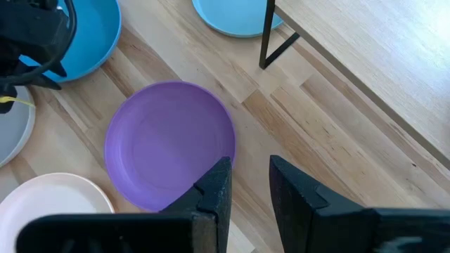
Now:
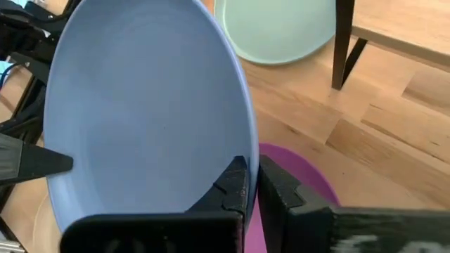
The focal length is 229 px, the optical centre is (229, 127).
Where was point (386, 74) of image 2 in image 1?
[295, 69]
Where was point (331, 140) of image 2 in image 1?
[246, 102]
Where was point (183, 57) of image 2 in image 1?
out of view
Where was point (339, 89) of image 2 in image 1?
[263, 69]
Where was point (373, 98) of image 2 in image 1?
[282, 82]
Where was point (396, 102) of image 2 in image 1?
[294, 90]
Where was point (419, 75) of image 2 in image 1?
[313, 77]
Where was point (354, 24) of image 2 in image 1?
[277, 4]
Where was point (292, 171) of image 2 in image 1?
[211, 114]
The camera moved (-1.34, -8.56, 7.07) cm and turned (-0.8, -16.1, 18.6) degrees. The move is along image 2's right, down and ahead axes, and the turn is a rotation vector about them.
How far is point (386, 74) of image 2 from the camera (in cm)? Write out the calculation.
Match in image 1: (295, 69)
Lens distortion: small
Without the rotation = (295, 69) rotated by (0.8, 16.1, -18.6) degrees = (345, 27)
Shift in y = 27 − 74 = -47 px
Pixels from centre = 27 − 127 = -100 px
Depth = (focal length × move down − pixels from centre × move ahead) ÷ shift = (229 × (-8.56) − (-100) × 7.07) ÷ (-47) = (-1960.24 − (-707)) ÷ (-47) = -1253.24 ÷ (-47) = 26.7 cm
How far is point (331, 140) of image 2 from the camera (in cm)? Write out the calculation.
Match in image 1: (246, 102)
Lens distortion: small
Without the rotation = (246, 102) rotated by (0.8, 16.1, -18.6) degrees = (303, 82)
Shift in y = 82 − 140 = -58 px
Pixels from centre = 82 − 127 = -45 px
Depth = (focal length × move down − pixels from centre × move ahead) ÷ shift = (229 × (-8.56) − (-45) × 7.07) ÷ (-58) = (-1960.24 − (-318.15)) ÷ (-58) = -1642.09 ÷ (-58) = 28.3 cm
